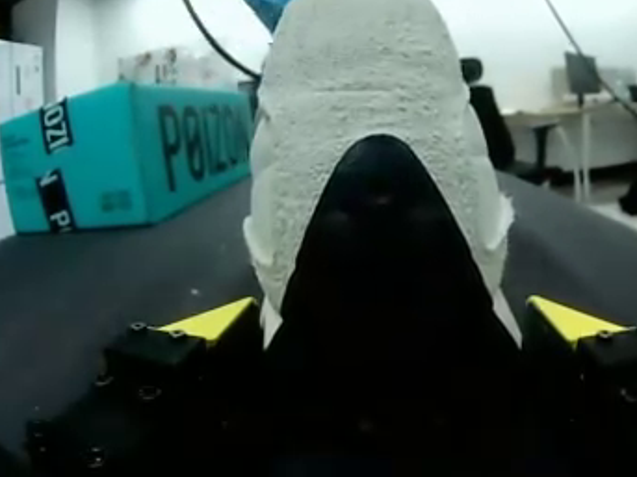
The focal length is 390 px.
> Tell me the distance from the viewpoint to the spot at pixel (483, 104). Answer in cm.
It's 196 cm away.
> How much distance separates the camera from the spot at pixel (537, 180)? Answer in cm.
About 196 cm from the camera.
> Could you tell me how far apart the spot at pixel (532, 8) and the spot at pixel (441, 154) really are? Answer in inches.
Around 147 in, point to point.
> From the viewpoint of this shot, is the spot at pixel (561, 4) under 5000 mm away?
yes
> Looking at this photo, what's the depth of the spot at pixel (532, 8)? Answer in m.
Somewhere near 2.66 m.
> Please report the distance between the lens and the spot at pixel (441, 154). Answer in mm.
83 mm from the camera.
